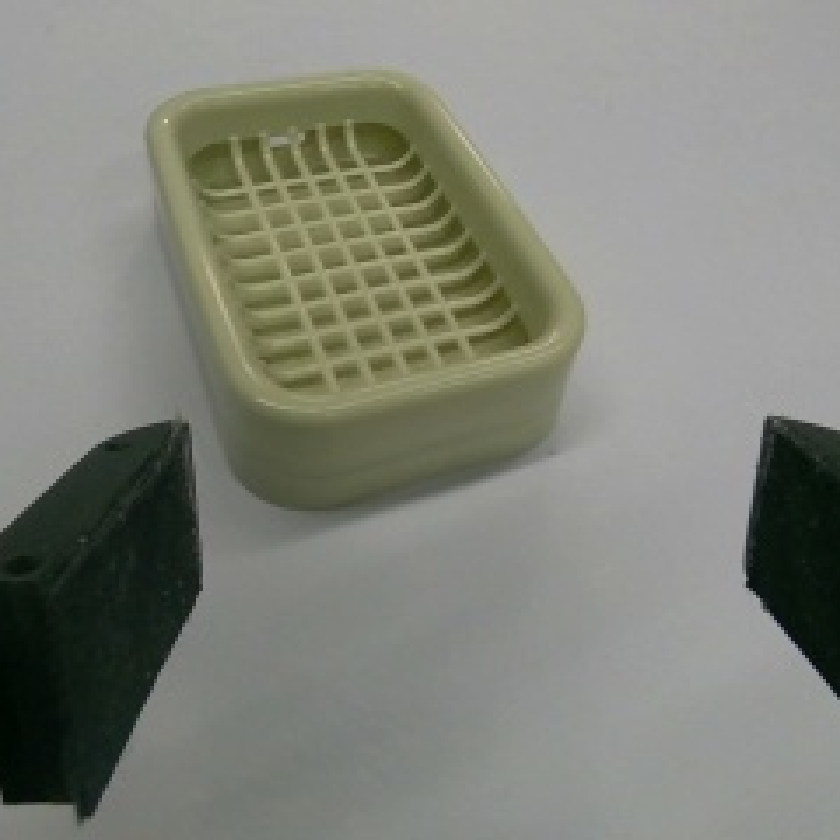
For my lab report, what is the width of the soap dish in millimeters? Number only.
87
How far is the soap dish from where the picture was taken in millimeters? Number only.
201
